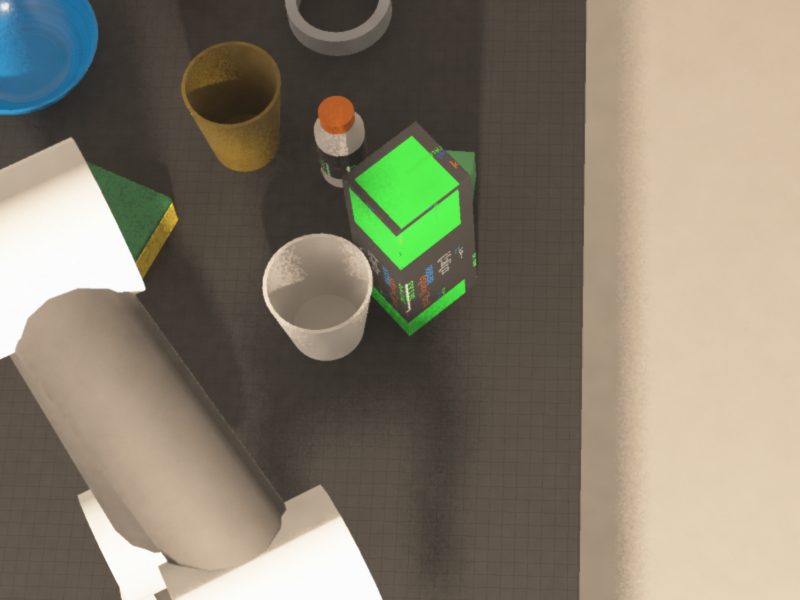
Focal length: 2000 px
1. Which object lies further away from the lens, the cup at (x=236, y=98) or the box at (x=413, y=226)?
The cup.
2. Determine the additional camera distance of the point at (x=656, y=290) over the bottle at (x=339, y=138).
87 cm.
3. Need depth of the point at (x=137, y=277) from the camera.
103 cm.
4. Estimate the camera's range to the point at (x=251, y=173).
176 cm.
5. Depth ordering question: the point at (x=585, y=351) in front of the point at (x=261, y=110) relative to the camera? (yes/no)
No.
